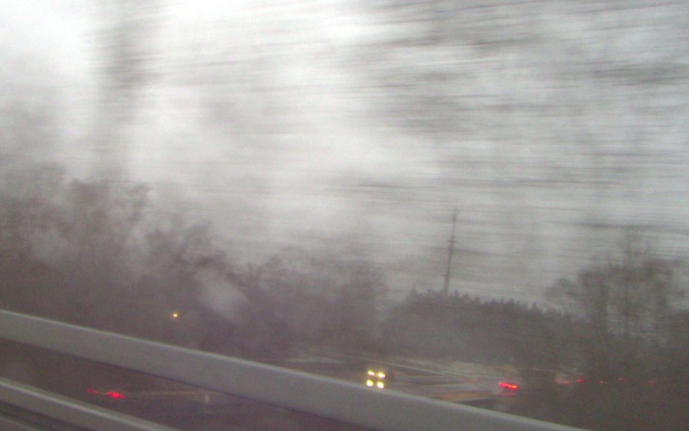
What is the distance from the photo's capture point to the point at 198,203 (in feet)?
23.8

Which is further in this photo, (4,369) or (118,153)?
(118,153)

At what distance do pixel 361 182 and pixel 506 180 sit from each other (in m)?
2.04

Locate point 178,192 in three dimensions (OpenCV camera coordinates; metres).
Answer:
(-1.96, -0.27, 7.61)

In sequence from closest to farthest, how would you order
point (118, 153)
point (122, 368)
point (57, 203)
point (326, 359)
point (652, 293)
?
1. point (122, 368)
2. point (326, 359)
3. point (652, 293)
4. point (57, 203)
5. point (118, 153)

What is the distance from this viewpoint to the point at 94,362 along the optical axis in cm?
370

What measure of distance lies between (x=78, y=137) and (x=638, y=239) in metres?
8.86

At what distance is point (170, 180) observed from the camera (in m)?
7.63

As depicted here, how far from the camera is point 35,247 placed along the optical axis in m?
9.04

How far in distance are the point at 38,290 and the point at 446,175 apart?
6992 millimetres

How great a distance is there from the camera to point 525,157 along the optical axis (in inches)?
270

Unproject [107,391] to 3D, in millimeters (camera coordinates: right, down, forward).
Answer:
(-2715, 1928, 7118)

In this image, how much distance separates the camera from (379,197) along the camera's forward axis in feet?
26.0

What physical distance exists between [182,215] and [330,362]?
2.61 metres

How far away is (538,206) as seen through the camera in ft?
21.9

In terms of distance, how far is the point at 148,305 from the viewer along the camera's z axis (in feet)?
23.2

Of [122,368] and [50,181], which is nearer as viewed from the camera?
[122,368]

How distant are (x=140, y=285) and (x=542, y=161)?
4.49m

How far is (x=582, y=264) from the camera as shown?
7036mm

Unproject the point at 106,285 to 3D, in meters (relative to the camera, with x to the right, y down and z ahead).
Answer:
(-2.83, 0.79, 7.47)

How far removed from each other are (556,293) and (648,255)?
82cm

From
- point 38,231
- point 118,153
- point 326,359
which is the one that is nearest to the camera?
point 326,359
